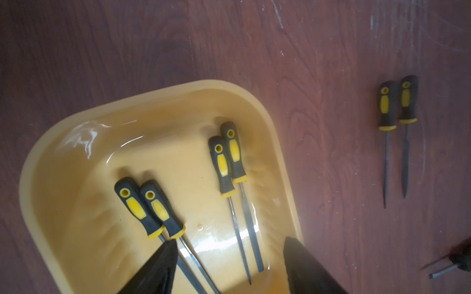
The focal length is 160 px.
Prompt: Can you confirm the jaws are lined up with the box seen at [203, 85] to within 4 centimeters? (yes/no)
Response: no

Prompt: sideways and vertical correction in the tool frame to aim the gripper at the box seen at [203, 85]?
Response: 2.0 centimeters left / 7.4 centimeters up

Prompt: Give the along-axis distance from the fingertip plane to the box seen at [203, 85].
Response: around 5.9 centimeters

